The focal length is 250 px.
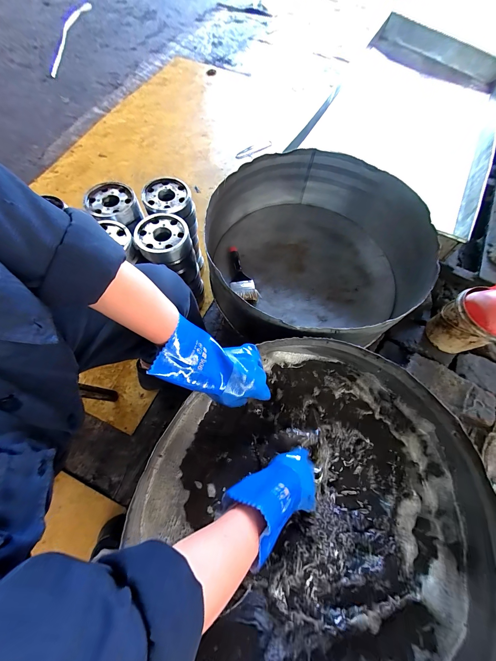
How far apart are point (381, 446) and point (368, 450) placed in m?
0.028

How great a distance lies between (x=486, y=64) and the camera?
1233 millimetres

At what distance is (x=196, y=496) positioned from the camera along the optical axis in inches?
17.56

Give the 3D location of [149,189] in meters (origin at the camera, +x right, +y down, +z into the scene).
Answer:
(-0.262, -0.376, 0.663)

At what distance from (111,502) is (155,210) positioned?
78.6 cm

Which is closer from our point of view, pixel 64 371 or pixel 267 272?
pixel 64 371

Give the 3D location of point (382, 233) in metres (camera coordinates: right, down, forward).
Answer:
(0.418, -0.300, 0.775)

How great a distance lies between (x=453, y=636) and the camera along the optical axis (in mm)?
378

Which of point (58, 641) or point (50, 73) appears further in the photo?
point (50, 73)

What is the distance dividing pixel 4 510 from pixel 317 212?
0.979m

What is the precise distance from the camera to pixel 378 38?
123.7 cm

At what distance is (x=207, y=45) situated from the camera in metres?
1.438

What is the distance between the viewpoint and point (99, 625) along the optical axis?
0.568 ft

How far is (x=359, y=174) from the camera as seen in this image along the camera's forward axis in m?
0.722

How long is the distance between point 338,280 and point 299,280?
12.3cm

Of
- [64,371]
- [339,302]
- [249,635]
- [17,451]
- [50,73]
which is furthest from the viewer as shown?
[50,73]

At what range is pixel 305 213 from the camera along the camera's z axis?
872mm

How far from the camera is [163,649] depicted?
18.7cm

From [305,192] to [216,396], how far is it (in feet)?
2.476

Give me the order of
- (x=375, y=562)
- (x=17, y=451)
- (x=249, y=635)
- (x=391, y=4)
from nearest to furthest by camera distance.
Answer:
(x=17, y=451) < (x=249, y=635) < (x=375, y=562) < (x=391, y=4)

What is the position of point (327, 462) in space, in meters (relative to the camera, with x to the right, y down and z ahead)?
(0.153, 0.255, 0.481)

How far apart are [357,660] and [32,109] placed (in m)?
2.274

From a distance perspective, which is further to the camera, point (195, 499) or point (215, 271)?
point (215, 271)
